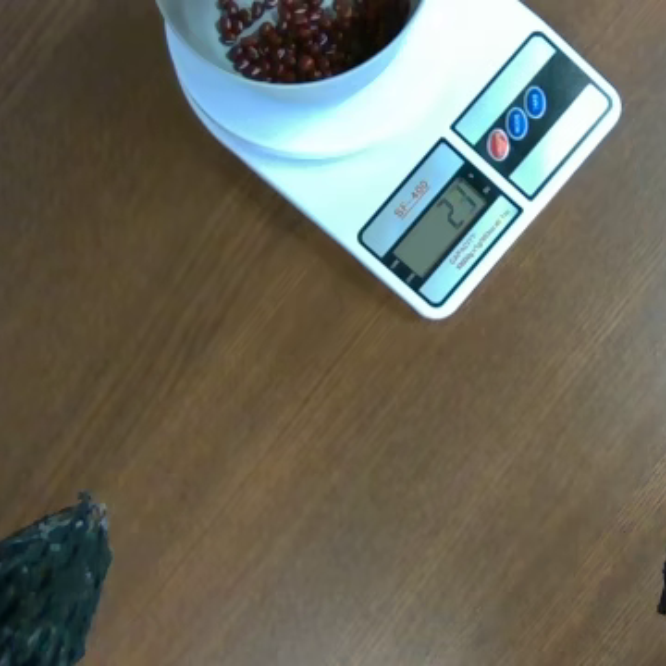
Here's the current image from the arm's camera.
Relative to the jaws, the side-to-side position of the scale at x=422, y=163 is 13 millimetres to the right.
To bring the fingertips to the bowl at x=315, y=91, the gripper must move 34 millimetres to the left, 53 millimetres up and 201 millimetres forward.
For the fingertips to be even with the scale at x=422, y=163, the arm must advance 239 millimetres.
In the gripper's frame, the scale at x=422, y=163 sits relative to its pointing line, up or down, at 16 millimetres up.
